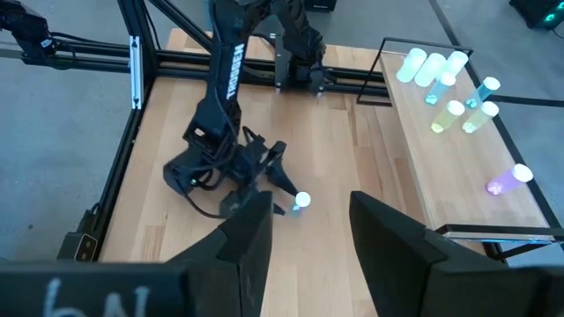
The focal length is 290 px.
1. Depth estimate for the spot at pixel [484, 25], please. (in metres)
I'd say 2.757 m.
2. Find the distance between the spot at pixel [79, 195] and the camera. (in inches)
It's about 52.3 in away.
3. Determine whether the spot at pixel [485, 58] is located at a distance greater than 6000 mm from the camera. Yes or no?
No
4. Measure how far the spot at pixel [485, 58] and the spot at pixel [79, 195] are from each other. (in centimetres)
Looks like 315.9 cm.
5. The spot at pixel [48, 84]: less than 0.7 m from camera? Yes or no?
No
